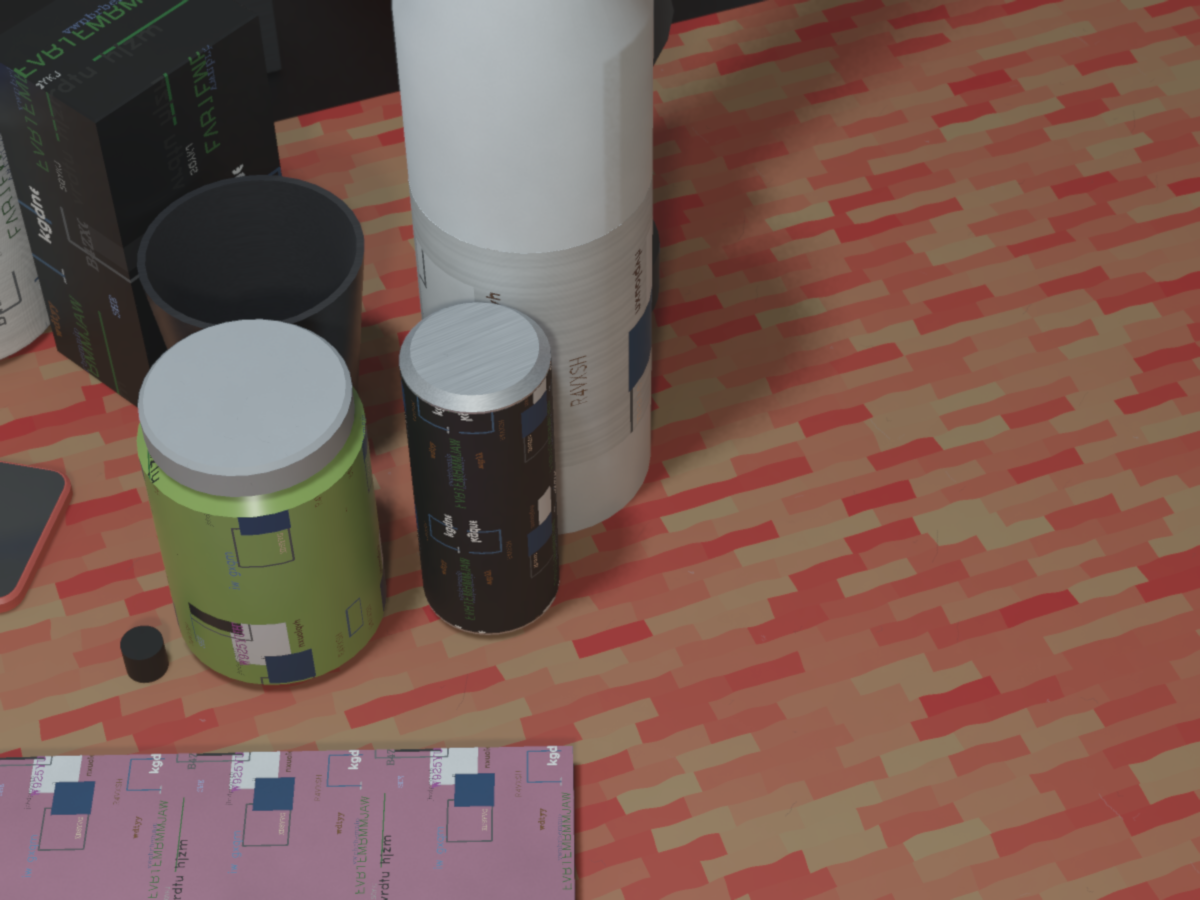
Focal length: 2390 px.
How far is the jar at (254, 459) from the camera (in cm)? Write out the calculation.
Physical span ~ 13.8 cm
Opposite edges: (237, 321), (283, 683)
Apparent span = sqrt((283 - 237)**2 + (683 - 321)**2) = 365 px
Depth = focal length * physical span / apparent span = 2390 * 13.8 / 365 = 90.4 cm
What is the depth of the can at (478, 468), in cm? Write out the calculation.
Physical span ~ 5.1 cm
Opposite edges: (411, 473), (554, 463)
Apparent span = sqrt((554 - 411)**2 + (473 - 463)**2) = 143 px
Depth = focal length * physical span / apparent span = 2390 * 5.1 / 143 = 85.2 cm
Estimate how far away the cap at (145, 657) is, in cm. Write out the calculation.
Physical span ~ 2.1 cm
Opposite edges: (137, 626), (151, 681)
Apparent span = sqrt((151 - 137)**2 + (681 - 626)**2) = 57 px
Depth = focal length * physical span / apparent span = 2390 * 2.1 / 57 = 88.1 cm
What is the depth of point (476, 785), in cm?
85.8
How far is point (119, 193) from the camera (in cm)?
89.8
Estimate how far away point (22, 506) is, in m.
0.953
